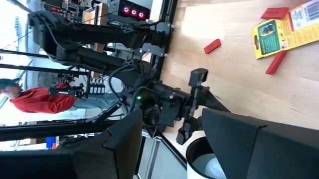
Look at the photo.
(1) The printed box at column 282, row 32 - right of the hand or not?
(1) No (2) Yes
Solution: (2)
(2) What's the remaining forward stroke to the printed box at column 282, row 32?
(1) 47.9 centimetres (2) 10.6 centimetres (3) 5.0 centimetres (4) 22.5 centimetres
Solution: (4)
